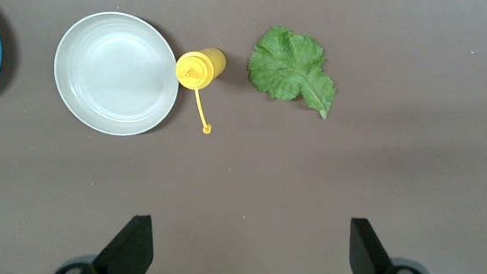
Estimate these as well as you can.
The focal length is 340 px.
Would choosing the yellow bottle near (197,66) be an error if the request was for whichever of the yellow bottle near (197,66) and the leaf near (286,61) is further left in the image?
no
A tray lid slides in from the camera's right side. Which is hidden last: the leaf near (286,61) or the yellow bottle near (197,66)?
the yellow bottle
